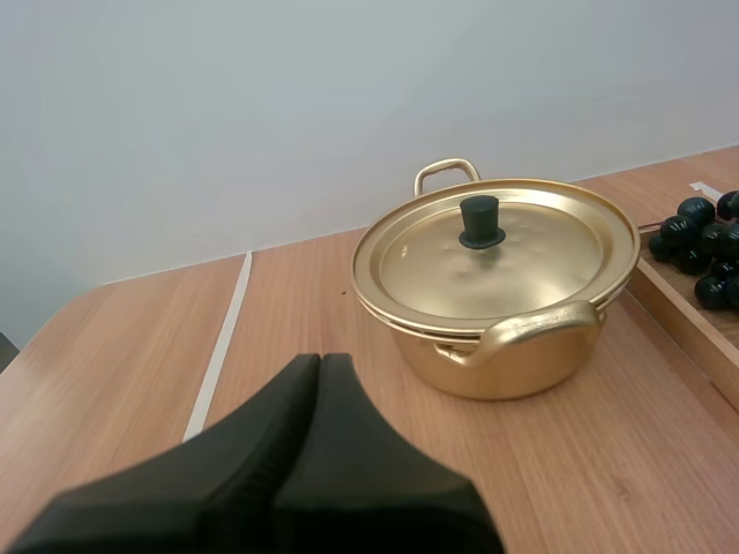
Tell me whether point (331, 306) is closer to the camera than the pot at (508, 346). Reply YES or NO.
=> NO
